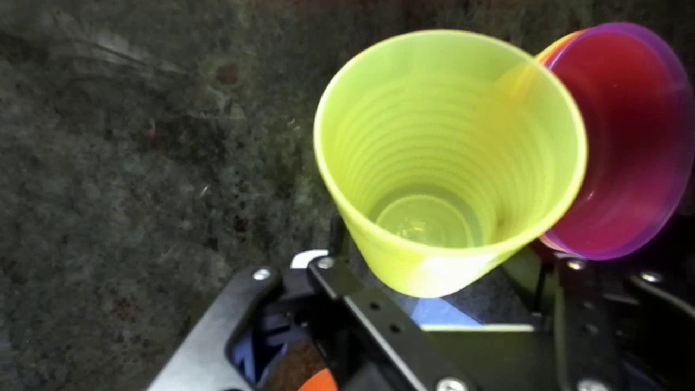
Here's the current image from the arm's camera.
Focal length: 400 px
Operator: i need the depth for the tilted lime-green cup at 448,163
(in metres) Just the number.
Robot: 0.171
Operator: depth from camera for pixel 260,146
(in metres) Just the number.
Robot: 0.204
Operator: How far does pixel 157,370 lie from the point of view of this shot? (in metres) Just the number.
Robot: 0.202
